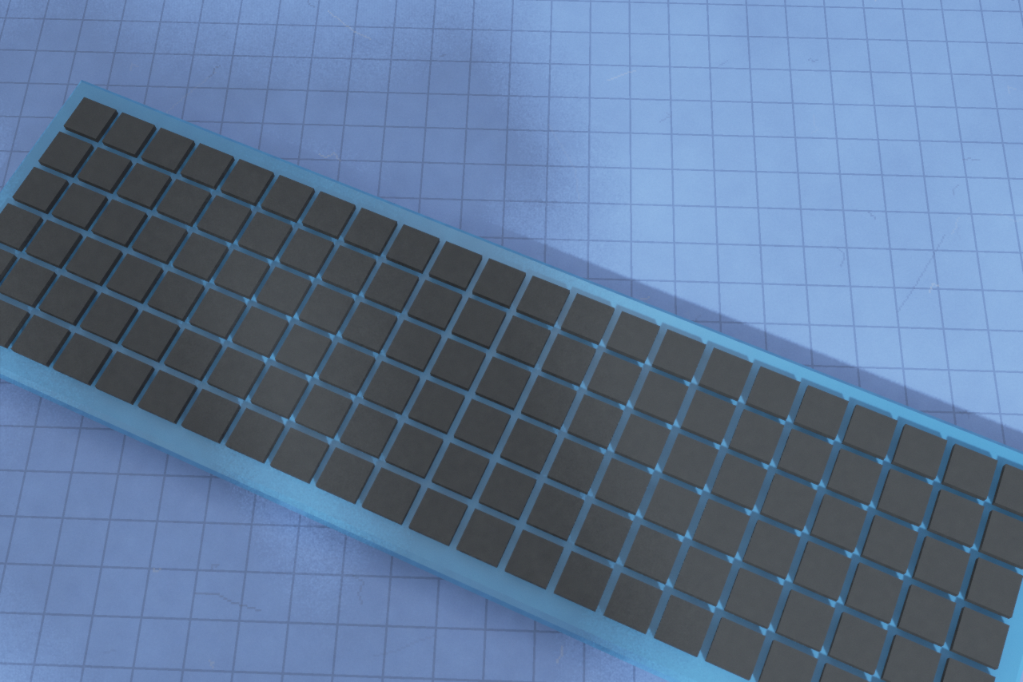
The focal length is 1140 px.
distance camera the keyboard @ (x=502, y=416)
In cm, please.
42.8 centimetres
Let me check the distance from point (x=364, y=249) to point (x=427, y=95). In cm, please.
8.9 centimetres
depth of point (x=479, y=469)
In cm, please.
42.0 centimetres
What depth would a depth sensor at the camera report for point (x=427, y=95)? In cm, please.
50.6 centimetres
